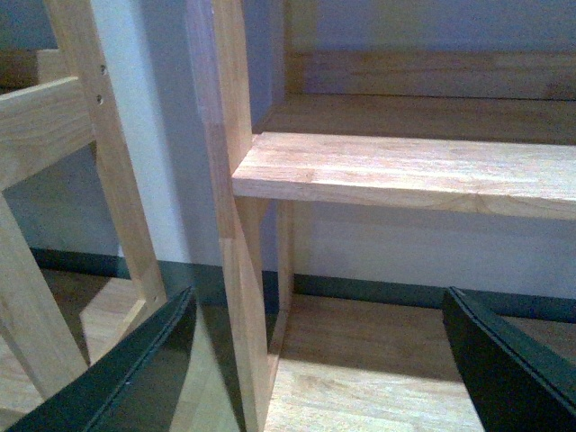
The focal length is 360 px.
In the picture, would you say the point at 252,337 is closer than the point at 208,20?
No

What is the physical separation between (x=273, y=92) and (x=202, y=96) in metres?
0.271

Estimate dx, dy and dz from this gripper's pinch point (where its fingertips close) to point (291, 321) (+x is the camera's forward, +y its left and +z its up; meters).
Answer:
(0.590, 0.002, -0.174)

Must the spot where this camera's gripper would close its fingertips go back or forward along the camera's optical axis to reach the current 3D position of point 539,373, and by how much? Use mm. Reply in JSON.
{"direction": "back", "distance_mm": 33}

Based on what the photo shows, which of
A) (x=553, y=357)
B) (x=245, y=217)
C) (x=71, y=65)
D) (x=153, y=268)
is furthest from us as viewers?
(x=153, y=268)

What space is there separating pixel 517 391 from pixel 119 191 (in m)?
0.638

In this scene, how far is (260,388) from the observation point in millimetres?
476

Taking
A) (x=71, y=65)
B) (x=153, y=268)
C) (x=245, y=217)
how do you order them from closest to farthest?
1. (x=245, y=217)
2. (x=71, y=65)
3. (x=153, y=268)

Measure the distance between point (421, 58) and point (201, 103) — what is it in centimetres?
35.1

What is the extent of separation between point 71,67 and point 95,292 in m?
0.466

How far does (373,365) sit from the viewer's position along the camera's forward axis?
610 mm

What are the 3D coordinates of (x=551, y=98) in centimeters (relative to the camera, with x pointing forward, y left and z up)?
(47.2, -35.0, 16.1)

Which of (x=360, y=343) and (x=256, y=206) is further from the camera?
(x=360, y=343)

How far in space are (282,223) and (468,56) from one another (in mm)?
368

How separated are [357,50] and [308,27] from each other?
82 mm

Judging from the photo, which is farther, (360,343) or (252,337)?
(360,343)

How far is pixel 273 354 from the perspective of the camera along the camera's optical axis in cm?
62.6

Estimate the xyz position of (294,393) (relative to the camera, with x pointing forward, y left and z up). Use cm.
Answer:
(57.2, -1.1, -27.9)

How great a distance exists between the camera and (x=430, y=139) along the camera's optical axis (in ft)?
1.177

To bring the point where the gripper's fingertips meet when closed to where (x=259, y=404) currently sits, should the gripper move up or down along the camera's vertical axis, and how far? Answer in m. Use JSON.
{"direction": "down", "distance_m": 0.223}

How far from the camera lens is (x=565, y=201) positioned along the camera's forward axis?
0.820ft

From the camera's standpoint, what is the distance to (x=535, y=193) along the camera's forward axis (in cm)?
25.8

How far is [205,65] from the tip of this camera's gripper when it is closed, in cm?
20.1

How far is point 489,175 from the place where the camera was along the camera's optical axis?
0.926ft

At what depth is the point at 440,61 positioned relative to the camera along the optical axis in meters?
0.474

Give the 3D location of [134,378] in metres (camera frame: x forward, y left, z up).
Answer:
(0.067, 0.029, -0.030)

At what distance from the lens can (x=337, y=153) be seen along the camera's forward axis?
12.85 inches
